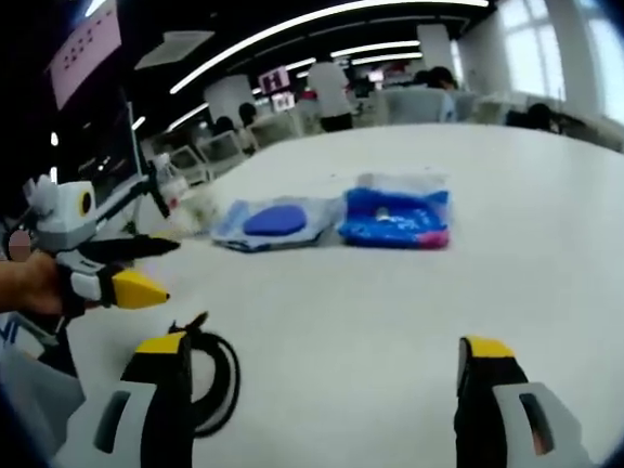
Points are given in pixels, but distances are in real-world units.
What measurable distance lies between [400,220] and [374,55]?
577.2cm

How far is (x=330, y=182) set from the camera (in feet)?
1.50

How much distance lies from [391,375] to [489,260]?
15.6 cm

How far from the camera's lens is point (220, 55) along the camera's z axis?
3.24 metres

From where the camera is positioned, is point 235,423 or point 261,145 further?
point 261,145

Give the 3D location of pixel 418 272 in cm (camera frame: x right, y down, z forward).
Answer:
(10.5, 3.8, 20.7)

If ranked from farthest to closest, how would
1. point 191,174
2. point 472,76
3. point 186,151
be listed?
point 472,76 → point 191,174 → point 186,151

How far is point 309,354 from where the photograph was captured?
0.550 feet

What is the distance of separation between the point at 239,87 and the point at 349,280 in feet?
17.82

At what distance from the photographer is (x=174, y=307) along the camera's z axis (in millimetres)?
257

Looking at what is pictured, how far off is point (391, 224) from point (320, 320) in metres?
0.14

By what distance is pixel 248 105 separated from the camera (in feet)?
6.42

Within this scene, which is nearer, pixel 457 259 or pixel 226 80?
pixel 457 259

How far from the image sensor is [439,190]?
24.9 cm

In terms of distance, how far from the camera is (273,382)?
0.15 metres

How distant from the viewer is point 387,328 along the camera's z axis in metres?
0.17

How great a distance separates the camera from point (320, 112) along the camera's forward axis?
252.8 cm

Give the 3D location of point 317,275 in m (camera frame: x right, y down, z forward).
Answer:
(0.006, 0.045, 0.244)

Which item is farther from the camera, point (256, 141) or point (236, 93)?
point (236, 93)

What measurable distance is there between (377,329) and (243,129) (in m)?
2.27

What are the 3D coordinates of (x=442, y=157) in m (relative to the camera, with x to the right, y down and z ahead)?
(0.294, -0.175, 0.440)

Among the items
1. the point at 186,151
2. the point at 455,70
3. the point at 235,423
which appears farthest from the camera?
the point at 455,70

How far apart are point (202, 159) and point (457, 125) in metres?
2.47
